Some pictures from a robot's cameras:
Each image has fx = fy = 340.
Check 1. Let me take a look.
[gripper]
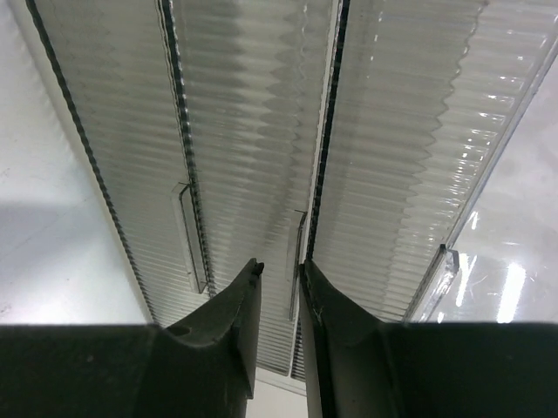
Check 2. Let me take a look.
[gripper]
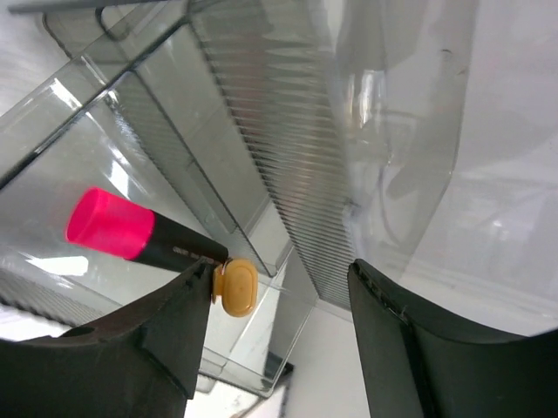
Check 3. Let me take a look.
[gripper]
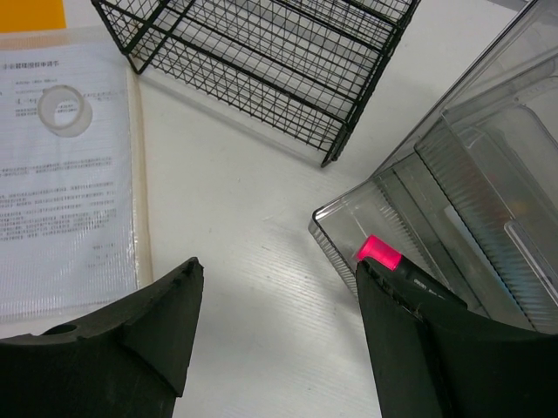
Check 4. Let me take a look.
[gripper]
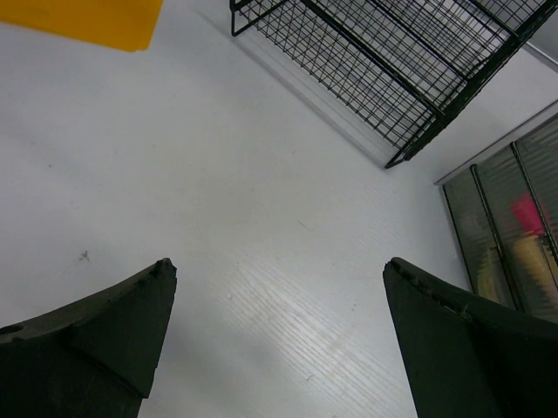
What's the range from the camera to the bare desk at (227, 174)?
That's 35.2 cm.
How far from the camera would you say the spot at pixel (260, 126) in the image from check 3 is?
About 39.4 cm from the camera.
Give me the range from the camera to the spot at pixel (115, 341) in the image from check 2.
The camera is 6.4 cm from the spot at pixel (115, 341) in the image from check 2.
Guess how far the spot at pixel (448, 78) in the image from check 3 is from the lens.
It's 42.1 cm away.
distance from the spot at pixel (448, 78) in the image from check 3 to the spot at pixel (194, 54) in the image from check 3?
I'd say 31.2 cm.
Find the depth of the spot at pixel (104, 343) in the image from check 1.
3.5 cm or so.
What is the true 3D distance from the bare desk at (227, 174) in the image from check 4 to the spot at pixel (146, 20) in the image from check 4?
Roughly 21.1 cm in a straight line.
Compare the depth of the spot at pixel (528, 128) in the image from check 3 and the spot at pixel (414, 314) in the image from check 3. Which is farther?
The farther one is the spot at pixel (528, 128) in the image from check 3.
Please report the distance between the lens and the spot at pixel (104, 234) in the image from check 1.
Roughly 19.8 cm from the viewpoint.
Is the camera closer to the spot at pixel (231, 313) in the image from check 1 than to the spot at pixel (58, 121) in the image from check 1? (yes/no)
yes
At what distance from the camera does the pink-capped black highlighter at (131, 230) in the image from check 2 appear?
Somewhere near 15.8 cm.
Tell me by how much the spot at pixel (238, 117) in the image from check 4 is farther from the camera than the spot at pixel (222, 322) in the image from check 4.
by 6.5 cm
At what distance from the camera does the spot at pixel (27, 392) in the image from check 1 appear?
It's 3.0 cm away.
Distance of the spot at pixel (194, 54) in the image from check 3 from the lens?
The spot at pixel (194, 54) in the image from check 3 sits about 40.8 cm away.
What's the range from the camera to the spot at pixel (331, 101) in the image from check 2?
That's 11.0 cm.
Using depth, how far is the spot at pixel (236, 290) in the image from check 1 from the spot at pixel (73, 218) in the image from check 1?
About 11.7 cm, straight-line.
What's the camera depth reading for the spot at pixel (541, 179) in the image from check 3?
Close to 21.8 cm.
